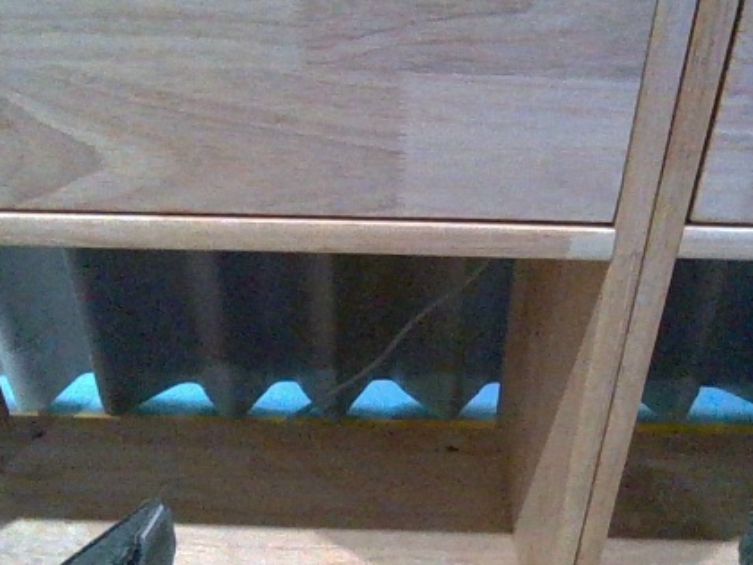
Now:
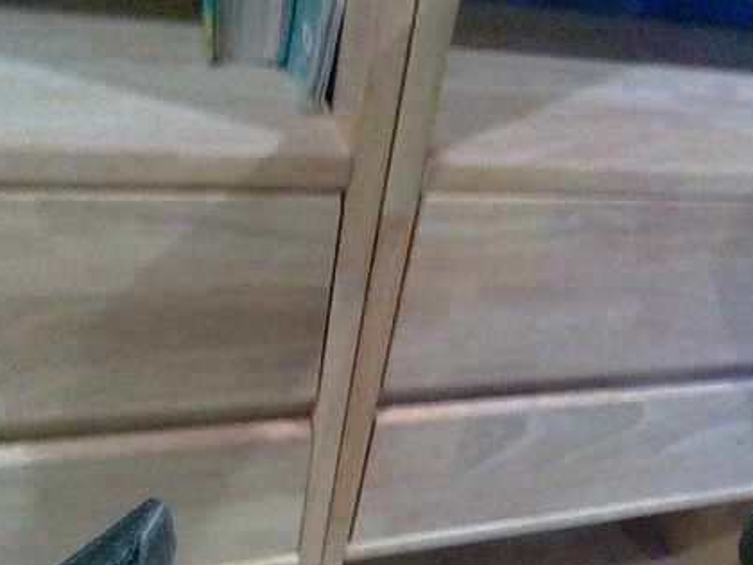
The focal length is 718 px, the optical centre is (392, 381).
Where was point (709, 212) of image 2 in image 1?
out of view
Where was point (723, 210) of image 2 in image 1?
out of view
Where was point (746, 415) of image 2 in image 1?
out of view
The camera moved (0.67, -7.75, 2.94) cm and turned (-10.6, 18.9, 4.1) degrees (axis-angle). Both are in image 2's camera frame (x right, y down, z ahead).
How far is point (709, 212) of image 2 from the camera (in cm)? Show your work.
Same point in image 1: out of view, so can't triangulate
Depth: about 40.9 cm
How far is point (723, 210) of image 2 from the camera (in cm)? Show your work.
Same point in image 1: out of view, so can't triangulate
Depth: about 41.1 cm
